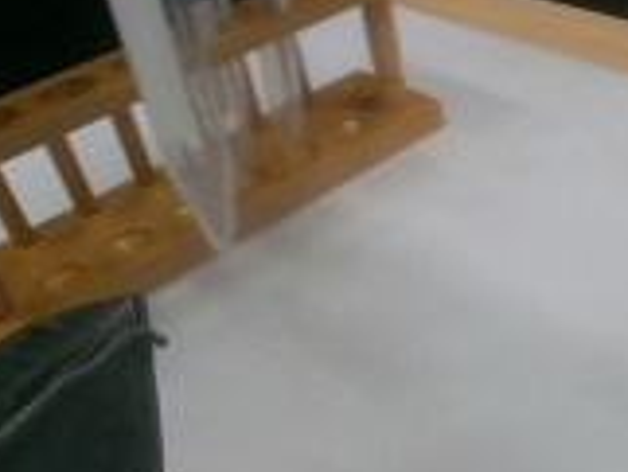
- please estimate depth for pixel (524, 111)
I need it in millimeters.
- 434 millimeters
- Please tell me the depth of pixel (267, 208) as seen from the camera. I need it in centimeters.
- 39.3 centimeters
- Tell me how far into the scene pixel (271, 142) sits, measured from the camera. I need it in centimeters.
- 42.8 centimeters
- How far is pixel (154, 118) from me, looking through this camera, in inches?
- 8.0 inches
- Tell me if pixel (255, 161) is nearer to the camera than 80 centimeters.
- yes
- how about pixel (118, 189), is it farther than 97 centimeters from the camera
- no
